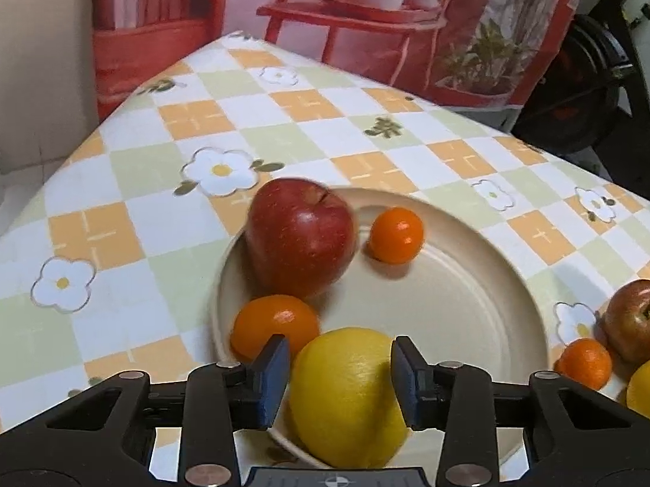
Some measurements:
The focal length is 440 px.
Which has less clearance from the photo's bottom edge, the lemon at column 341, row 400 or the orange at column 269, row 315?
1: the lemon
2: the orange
1: the lemon
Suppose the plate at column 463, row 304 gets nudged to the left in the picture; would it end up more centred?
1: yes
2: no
1: yes
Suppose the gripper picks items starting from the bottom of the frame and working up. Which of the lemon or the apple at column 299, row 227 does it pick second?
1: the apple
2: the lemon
1: the apple
